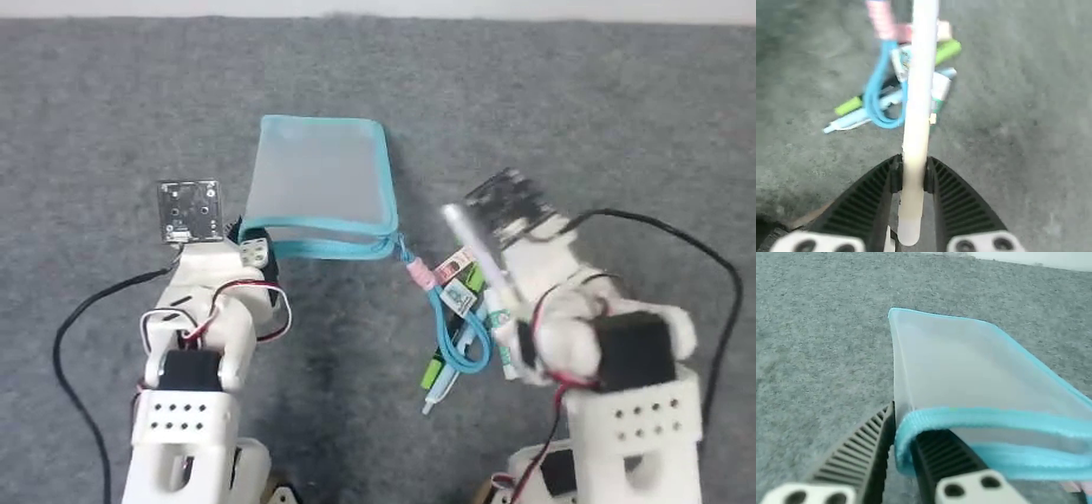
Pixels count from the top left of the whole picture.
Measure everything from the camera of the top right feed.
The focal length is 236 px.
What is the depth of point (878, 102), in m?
0.232
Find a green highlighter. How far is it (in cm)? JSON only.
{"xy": [945, 51], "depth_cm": 23.6}
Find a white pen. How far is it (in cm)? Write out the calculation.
Pixel: (918, 79)
Edges: (904, 121), (929, 123)
Apparent size = √((929 - 904)² + (123 - 121)²) = 25 px
Physical size ≈ 1.4 cm
Distance = focal length × physical size / apparent size = 236 × 1.4 / 25 = 13.2 cm
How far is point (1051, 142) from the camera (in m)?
0.271
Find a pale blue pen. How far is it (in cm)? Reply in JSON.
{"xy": [845, 122], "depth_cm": 22.9}
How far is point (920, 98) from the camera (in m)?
0.129
